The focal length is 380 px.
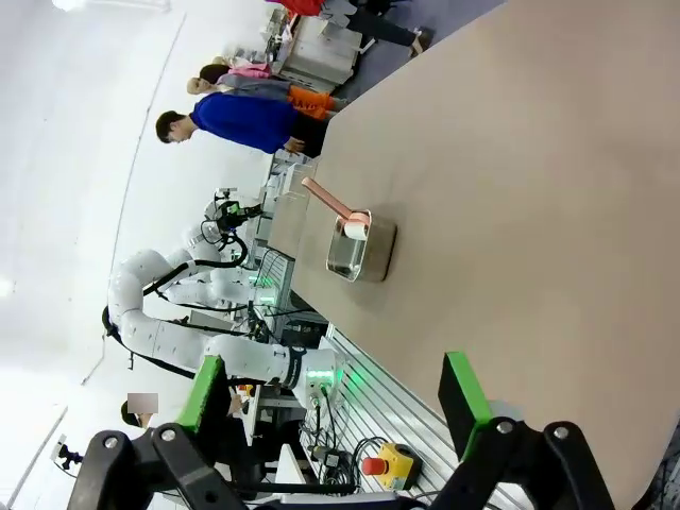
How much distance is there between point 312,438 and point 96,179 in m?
4.332

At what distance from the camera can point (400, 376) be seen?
55.5 centimetres

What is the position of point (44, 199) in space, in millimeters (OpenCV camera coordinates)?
(-3683, -771, 3738)

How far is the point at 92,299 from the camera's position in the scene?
4.159m

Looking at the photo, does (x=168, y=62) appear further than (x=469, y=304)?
Yes

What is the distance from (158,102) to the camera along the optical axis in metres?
4.104

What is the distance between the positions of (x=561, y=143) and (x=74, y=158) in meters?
5.050

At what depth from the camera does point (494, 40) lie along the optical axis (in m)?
0.478

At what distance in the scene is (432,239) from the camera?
1.822 ft

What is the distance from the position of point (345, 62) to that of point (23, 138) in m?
4.079

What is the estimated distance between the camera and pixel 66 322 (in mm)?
4060

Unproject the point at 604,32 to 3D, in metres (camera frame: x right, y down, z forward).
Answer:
(0.282, -0.246, 0.291)

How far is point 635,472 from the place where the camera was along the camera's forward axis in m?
0.200

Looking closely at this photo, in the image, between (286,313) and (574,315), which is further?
(286,313)

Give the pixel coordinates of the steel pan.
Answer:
(360,248)

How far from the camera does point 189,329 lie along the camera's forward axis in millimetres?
1039

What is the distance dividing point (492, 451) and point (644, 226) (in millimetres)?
274

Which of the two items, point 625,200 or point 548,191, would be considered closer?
point 625,200
